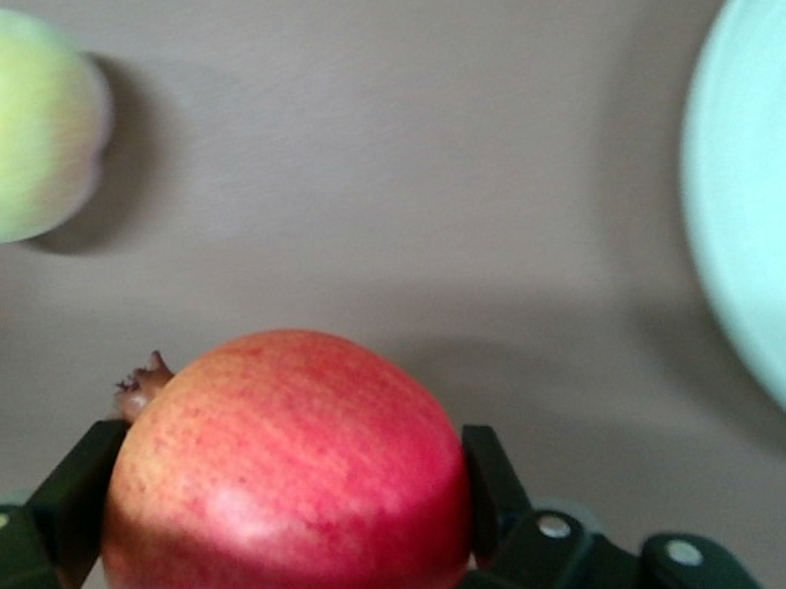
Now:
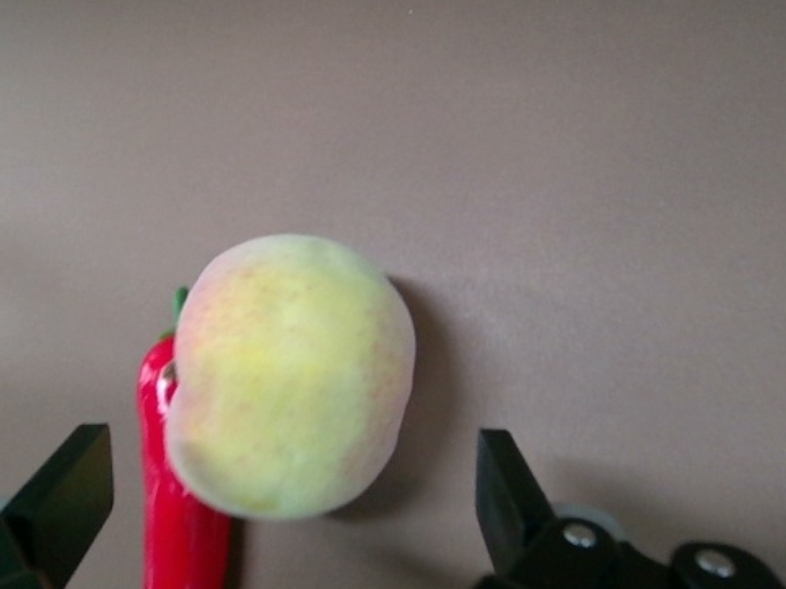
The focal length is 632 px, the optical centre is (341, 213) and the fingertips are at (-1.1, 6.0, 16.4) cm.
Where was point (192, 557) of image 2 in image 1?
out of view
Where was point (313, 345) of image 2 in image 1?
out of view
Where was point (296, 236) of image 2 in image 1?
out of view
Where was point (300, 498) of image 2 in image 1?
out of view
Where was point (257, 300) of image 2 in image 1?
out of view
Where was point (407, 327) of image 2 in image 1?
[96, 90]
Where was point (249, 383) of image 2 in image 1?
out of view
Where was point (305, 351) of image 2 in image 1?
out of view
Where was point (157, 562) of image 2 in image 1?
out of view
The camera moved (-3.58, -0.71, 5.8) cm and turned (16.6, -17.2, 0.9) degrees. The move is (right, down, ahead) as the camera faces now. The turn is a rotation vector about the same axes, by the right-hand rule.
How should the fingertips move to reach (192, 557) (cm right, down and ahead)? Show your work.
Same point in image 1: out of view, so can't triangulate
Depth by eye ≈ 20.4 cm
Right of the camera = (x - centre x) · depth / focal length = (192 - 341) · 20.4 / 632 = -4.8 cm
Down from the camera = (y - centre y) · depth / focal length = (557 - 213) · 20.4 / 632 = 11.1 cm
Offset = (right, down, depth) - fingertips = (-4.8, 11.1, 20.4) - (-1.1, 6.0, 16.4) = (-3.7, 5.1, 4.0) cm
Between the fingers? no
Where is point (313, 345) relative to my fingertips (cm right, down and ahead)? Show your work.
Same point in image 1: out of view, so can't triangulate
Depth by eye ≈ 15.7 cm
Right of the camera = (x - centre x) · depth / focal length = (313 - 341) · 15.7 / 632 = -0.7 cm
Down from the camera = (y - centre y) · depth / focal length = (345 - 213) · 15.7 / 632 = 3.3 cm
Offset = (right, down, depth) - fingertips = (-0.7, 3.3, 15.7) - (-1.1, 6.0, 16.4) = (0.4, -2.7, -0.7) cm
Between the fingers? no
